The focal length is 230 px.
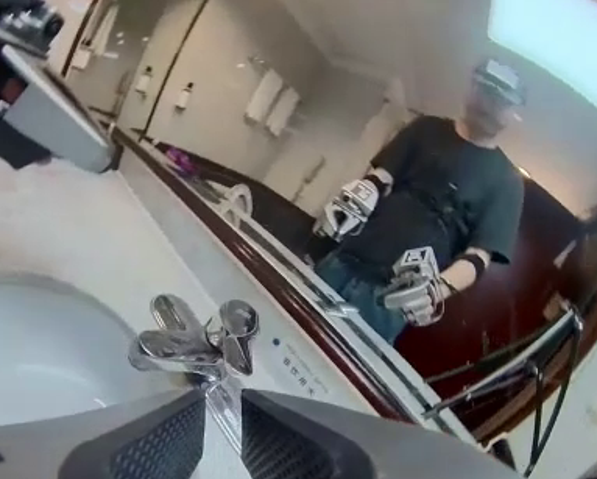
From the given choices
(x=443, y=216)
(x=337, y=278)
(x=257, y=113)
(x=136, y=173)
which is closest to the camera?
(x=136, y=173)

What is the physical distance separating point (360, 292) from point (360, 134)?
1395mm

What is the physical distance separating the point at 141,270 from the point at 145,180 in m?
0.331

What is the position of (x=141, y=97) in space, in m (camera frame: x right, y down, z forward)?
(-0.793, -0.817, 1.010)

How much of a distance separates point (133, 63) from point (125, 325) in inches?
56.78

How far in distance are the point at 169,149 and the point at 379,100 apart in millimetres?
1589

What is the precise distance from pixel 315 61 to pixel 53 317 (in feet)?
7.429

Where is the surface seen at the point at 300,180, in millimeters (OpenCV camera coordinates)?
(23, -485, 1966)

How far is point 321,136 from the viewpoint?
74.72 inches

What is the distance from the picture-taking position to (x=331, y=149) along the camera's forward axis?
6.155 feet

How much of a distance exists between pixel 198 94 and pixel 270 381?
1.539 metres

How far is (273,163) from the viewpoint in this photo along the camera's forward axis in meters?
2.040

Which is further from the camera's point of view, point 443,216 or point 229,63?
point 229,63

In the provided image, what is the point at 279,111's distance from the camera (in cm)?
170.7

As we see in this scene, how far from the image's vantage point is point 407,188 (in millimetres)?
831

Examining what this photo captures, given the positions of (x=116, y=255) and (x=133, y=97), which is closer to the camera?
(x=116, y=255)

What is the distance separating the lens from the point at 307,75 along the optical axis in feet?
5.851

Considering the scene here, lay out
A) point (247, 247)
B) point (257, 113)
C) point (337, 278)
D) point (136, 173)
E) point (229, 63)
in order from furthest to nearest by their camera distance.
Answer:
point (257, 113)
point (229, 63)
point (337, 278)
point (136, 173)
point (247, 247)

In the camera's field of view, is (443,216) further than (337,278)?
No

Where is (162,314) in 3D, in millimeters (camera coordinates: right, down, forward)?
(-191, 107, 287)

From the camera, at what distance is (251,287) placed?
35.2 cm

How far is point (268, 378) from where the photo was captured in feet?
1.030

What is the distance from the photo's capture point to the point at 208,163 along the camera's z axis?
1.556 m
